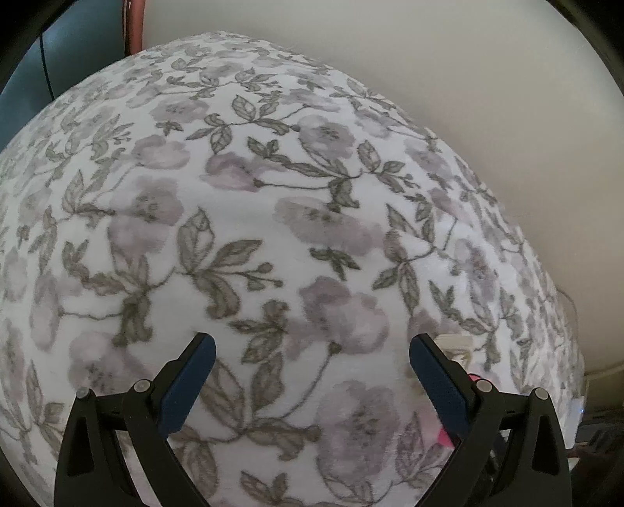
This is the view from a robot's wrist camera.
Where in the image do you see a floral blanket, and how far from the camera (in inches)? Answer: (x=273, y=218), 6.1 inches
